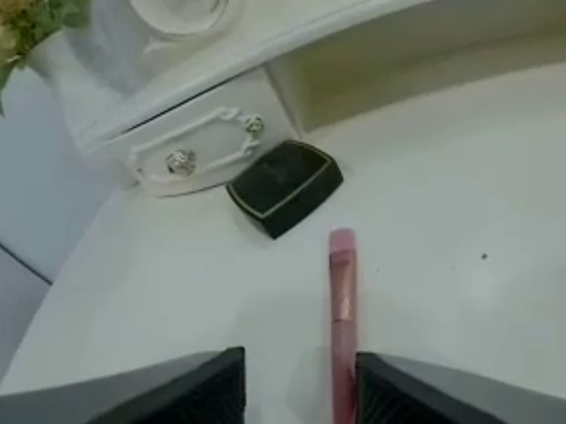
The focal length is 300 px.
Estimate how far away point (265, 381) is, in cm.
12.4
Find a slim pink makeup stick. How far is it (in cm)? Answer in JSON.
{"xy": [344, 326], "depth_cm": 12.2}
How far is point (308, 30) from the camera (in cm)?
17.4
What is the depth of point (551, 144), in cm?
14.4
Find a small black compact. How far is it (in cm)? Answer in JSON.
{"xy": [284, 188], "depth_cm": 18.7}
